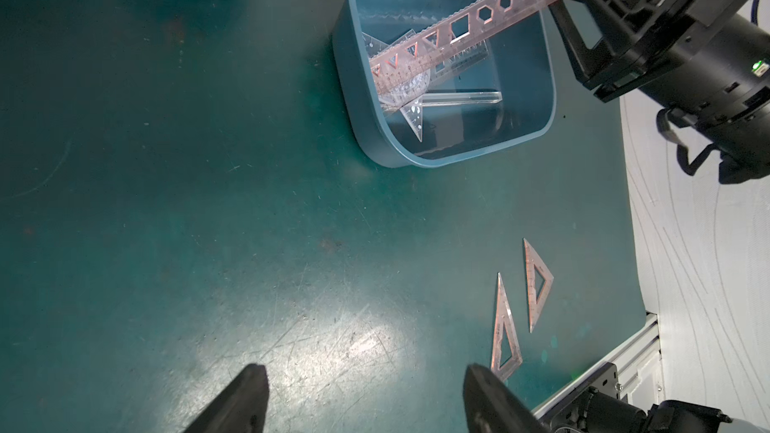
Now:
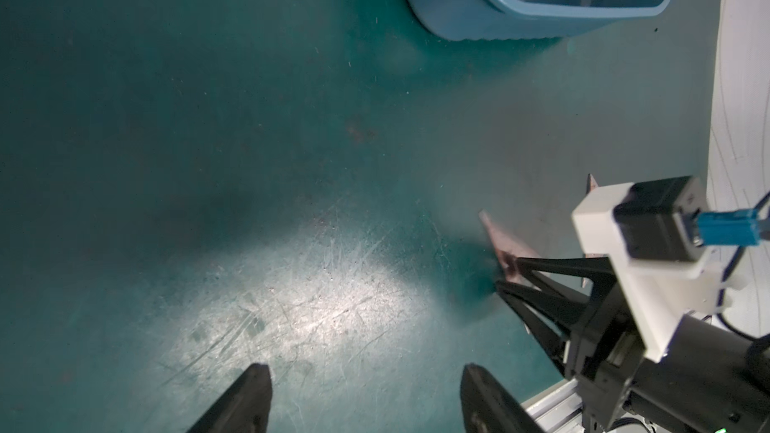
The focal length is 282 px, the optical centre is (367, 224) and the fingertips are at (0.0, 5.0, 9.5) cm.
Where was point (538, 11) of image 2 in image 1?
[450, 161]
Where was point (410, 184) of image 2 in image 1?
[372, 276]
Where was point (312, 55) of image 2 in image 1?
[291, 197]
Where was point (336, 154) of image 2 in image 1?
[313, 263]
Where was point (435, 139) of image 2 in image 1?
[389, 239]
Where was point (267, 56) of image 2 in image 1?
[258, 205]
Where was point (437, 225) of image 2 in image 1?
[397, 304]
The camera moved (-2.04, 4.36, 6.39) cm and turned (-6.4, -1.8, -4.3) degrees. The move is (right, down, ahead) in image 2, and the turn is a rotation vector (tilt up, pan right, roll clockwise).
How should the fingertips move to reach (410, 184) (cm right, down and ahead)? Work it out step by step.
Match in image 1: (372, 276)
Lens distortion: small, but non-square pixels can throw off triangulation
Depth by eye ~ 20.8 cm
Right of the camera ~ 3.2 cm
Down from the camera ~ -2.7 cm
Offset = (right, down, depth) - fingertips = (3.2, -2.7, 20.8) - (0.0, 5.0, 9.5) = (3.2, -7.7, 11.3) cm
Between the fingers? no
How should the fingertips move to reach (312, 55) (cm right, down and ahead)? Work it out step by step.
Match in image 1: (291, 197)
Lens distortion: small, but non-square pixels can throw off triangulation
Depth by eye ~ 17.1 cm
Right of the camera ~ -3.3 cm
Down from the camera ~ -9.6 cm
Offset = (right, down, depth) - fingertips = (-3.3, -9.6, 17.1) - (0.0, 5.0, 9.5) = (-3.3, -14.6, 7.6) cm
Between the fingers? no
